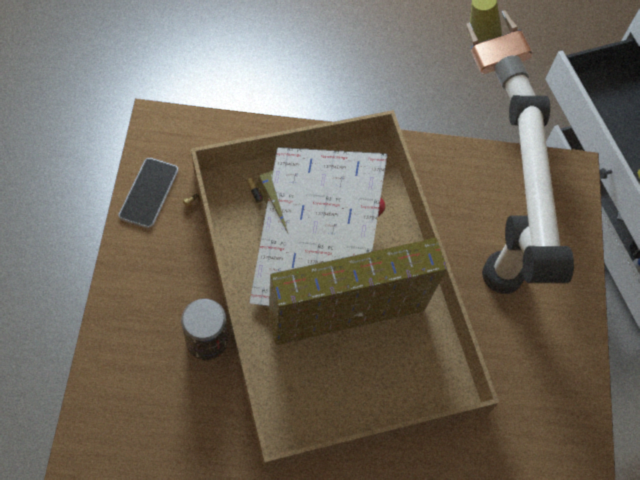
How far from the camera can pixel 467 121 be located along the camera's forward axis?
269.1cm

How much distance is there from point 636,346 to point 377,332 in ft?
3.72

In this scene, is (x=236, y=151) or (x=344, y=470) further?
(x=236, y=151)

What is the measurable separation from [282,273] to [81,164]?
135.2 cm

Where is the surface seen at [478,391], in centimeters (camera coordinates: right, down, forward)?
(27.7, 26.5, 152.1)

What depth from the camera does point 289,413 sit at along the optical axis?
149.1 centimetres

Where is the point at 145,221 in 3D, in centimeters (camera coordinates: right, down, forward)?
(-32.7, -3.5, 163.2)

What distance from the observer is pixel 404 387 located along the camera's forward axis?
1.52 meters

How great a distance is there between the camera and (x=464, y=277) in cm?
162.9

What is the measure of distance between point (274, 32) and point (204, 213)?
52.10 inches

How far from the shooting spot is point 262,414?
1.49 meters

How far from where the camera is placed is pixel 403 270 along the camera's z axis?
4.585 feet

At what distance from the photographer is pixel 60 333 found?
230.9 cm

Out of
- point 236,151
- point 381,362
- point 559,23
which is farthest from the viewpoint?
point 559,23

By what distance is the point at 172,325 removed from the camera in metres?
1.55

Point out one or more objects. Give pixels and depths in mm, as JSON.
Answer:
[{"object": "phone", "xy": [148, 193], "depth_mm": 1658}]

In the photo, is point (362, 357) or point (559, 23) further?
point (559, 23)

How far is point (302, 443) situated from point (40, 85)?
1.66m
